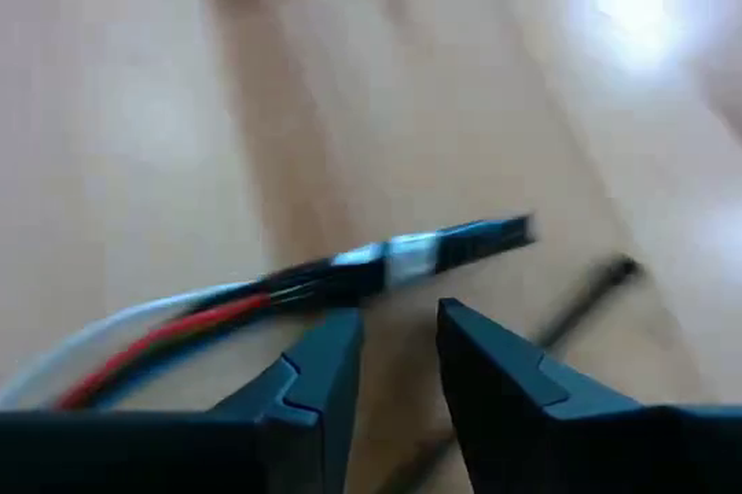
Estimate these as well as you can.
<question>Give the up/down error between the gripper's forward axis and the thin dark strip at pixel (587, 297), measured in the wrist camera view.</question>
<answer>0.4 in up in the tool frame.</answer>
<question>The thin dark strip at pixel (587, 297): left or right of the hand?</question>
<answer>Right.</answer>
